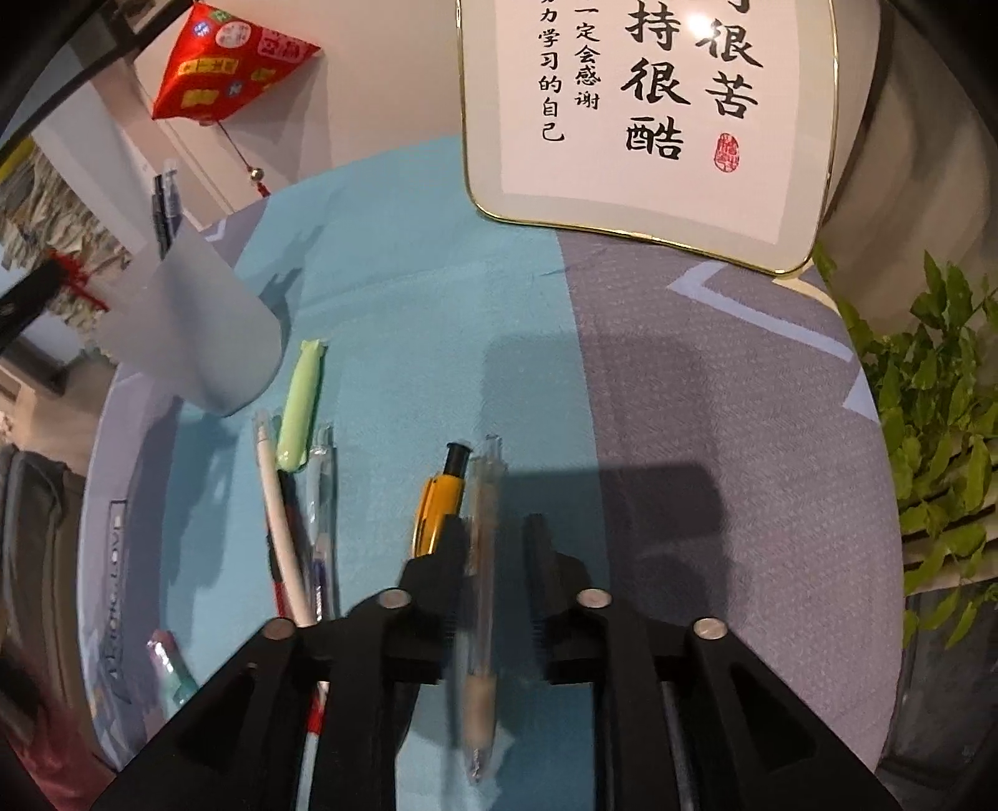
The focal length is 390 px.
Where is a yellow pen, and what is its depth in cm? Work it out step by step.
Pixel: (441, 491)
Endpoints: (421, 495), (460, 507)
Size in the image = sqrt((460 - 421)**2 + (507 - 495)**2) = 41 px
True size ~ 1.5 cm
Distance = focal length * true size / size in the image = 390 * 1.5 / 41 = 14.3 cm
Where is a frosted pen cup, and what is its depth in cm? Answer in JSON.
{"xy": [188, 325], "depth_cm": 12.6}
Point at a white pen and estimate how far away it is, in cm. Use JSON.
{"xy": [285, 556], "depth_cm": 12.9}
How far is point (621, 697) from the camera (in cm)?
4.9
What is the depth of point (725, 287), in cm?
15.6
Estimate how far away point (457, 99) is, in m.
0.363
